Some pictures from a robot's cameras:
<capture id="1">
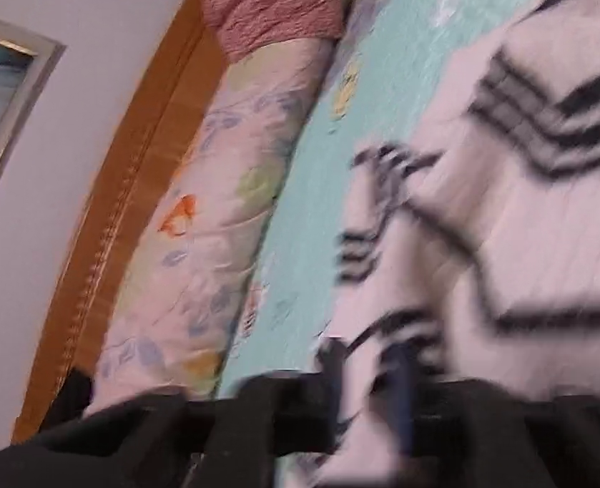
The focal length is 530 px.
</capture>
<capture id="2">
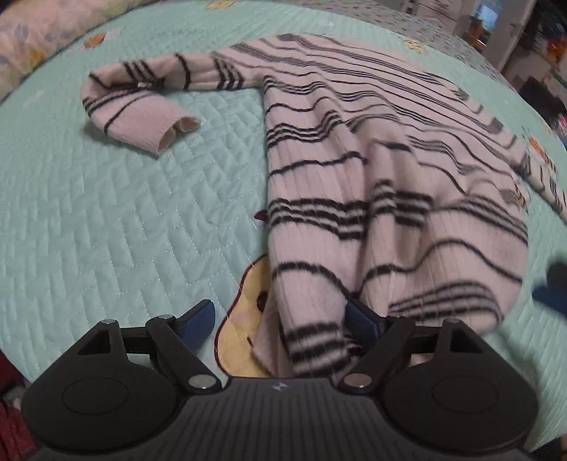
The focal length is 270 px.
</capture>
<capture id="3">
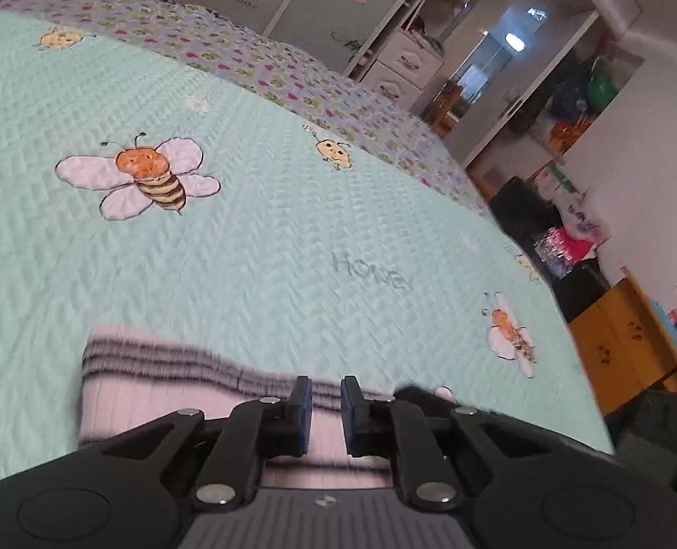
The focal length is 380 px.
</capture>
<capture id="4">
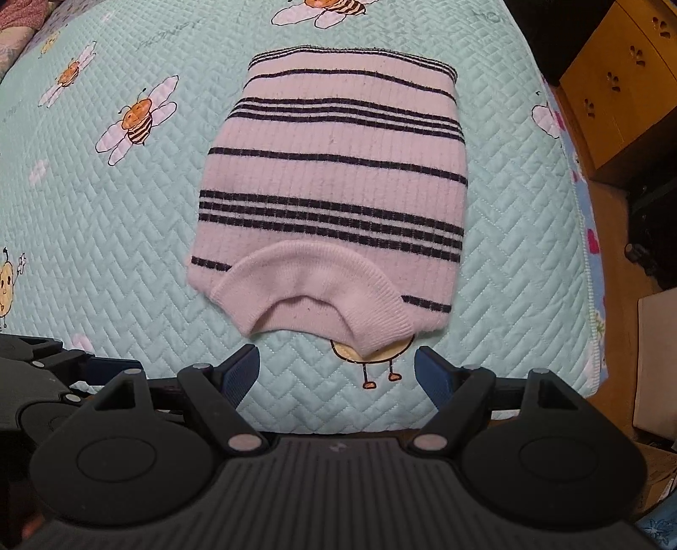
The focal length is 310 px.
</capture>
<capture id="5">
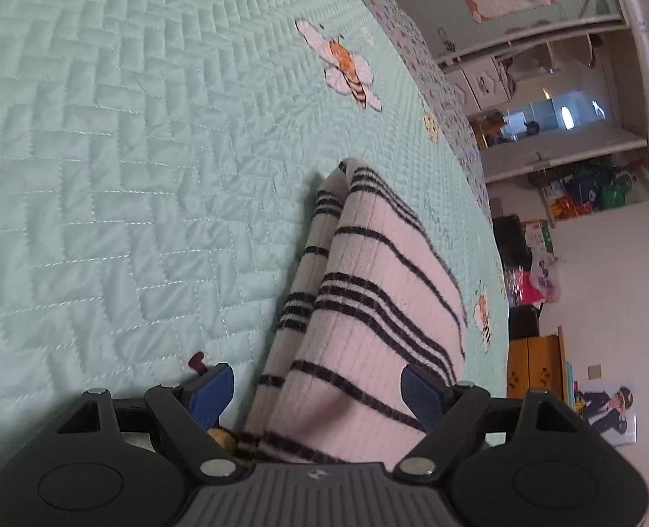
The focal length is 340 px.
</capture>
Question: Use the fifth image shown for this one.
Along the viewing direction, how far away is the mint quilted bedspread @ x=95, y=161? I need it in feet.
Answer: Around 0.4 feet

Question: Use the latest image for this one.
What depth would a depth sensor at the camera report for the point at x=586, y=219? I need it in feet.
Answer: Around 6.4 feet

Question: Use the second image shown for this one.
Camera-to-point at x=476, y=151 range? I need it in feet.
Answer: Around 0.8 feet

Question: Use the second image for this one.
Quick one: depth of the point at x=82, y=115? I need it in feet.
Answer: Around 0.8 feet

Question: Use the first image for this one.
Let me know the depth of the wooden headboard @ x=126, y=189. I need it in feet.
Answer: Around 5.0 feet

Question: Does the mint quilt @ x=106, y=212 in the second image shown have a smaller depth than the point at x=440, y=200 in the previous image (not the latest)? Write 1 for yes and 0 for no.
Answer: 1

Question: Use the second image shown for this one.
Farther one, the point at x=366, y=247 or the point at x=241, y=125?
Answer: The point at x=241, y=125

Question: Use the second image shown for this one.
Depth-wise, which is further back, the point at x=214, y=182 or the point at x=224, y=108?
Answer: The point at x=224, y=108

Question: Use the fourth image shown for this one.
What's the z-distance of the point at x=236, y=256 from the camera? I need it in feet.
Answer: Around 0.9 feet

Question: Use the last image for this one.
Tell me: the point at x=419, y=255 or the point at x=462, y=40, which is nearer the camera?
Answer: The point at x=419, y=255

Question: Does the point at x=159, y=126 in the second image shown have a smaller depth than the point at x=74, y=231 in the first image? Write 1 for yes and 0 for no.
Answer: 1

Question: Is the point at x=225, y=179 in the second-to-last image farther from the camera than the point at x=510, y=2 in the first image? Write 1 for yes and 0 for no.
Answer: 1

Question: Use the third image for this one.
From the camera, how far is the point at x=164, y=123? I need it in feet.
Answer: Around 1.4 feet

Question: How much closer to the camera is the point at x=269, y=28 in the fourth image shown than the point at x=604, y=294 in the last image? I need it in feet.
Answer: 4.1 feet

